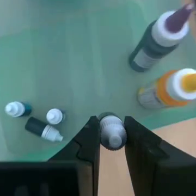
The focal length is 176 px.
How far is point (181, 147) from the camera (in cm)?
23.6
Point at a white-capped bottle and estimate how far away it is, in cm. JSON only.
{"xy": [111, 130], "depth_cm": 9.2}
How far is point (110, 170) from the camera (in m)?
0.23
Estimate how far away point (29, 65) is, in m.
0.24
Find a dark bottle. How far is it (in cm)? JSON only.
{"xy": [156, 40], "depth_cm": 15.7}
